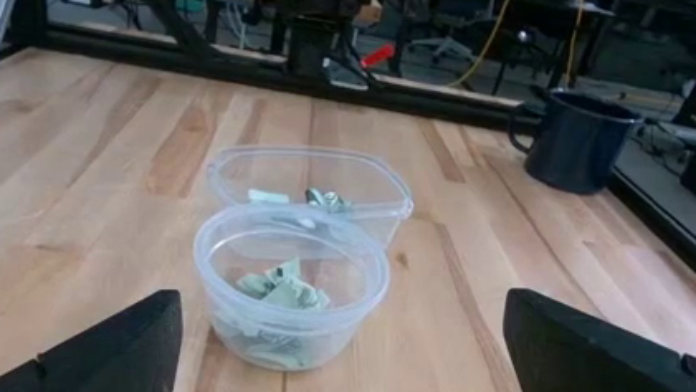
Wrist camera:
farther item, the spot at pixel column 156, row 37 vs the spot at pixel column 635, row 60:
the spot at pixel column 635, row 60
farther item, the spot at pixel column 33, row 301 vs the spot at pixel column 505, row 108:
the spot at pixel column 505, row 108
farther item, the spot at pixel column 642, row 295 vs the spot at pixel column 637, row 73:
the spot at pixel column 637, row 73
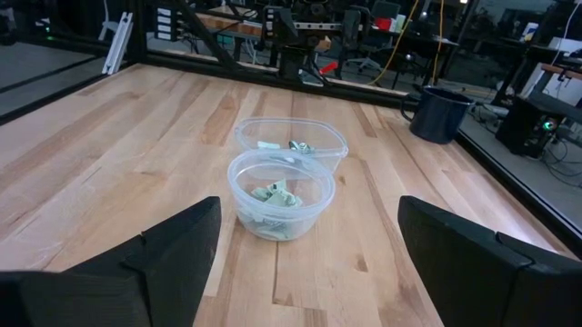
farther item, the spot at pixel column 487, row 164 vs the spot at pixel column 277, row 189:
the spot at pixel column 487, row 164
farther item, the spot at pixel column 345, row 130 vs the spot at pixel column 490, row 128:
the spot at pixel column 490, row 128
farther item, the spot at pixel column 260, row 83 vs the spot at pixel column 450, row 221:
the spot at pixel column 260, row 83
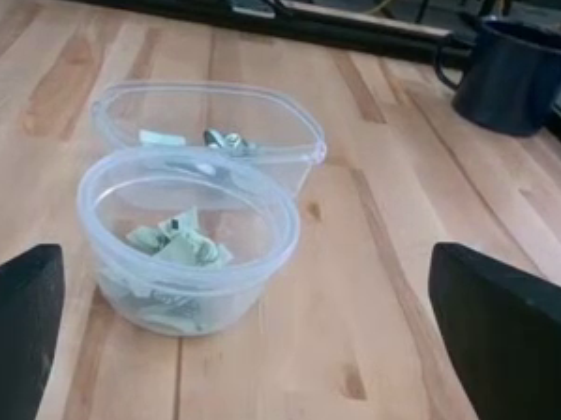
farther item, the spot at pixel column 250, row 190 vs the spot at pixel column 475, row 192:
the spot at pixel column 475, row 192
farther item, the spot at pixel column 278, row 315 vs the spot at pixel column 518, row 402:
the spot at pixel column 278, row 315
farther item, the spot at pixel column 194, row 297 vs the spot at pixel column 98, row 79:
the spot at pixel column 98, row 79
